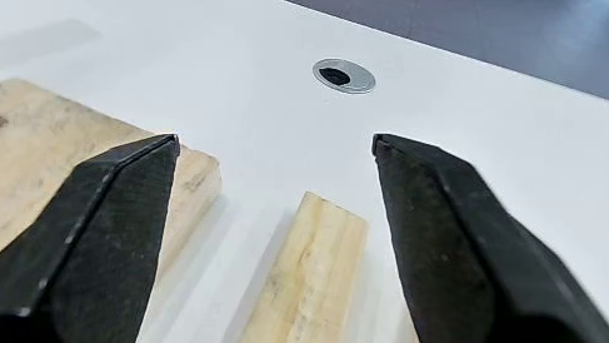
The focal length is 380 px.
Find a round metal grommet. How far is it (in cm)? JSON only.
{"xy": [347, 76], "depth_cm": 34.7}
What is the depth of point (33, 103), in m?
0.210
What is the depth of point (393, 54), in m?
0.402
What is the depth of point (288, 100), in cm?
30.2
